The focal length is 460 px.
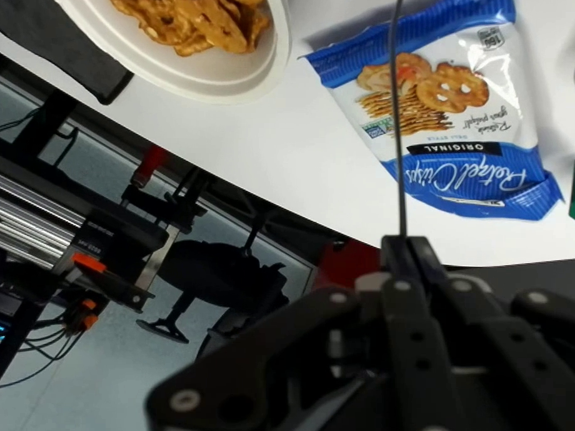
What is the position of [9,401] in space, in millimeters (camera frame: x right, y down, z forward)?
(-1211, 815, 2102)

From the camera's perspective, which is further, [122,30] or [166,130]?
[166,130]

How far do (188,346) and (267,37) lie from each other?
248.4 centimetres

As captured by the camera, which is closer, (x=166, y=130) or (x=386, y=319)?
(x=386, y=319)

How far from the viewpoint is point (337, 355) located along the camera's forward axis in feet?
0.399

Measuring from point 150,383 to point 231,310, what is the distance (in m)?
0.777

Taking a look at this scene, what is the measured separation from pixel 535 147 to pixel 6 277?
698mm

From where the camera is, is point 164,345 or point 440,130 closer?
point 440,130

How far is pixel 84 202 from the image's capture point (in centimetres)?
53.2

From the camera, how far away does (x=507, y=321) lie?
100 mm

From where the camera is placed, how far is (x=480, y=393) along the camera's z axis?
8.7 cm

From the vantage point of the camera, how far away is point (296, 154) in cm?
45.0

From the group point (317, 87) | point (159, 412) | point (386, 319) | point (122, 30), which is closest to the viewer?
point (159, 412)

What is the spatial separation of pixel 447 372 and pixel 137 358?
8.413ft

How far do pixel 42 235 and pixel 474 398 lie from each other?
577 mm

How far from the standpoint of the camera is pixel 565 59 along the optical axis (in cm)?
25.6

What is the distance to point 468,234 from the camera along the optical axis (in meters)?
0.460

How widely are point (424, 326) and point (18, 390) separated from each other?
2.482 metres

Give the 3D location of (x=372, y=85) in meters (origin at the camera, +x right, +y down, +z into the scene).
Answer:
(0.056, -0.086, 0.298)

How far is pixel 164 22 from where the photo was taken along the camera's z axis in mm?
306

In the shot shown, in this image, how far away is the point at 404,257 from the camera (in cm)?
14.6

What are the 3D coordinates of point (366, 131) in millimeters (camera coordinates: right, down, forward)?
(59, -63, 340)

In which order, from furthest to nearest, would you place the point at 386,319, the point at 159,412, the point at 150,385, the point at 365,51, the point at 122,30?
the point at 150,385 → the point at 122,30 → the point at 365,51 → the point at 386,319 → the point at 159,412
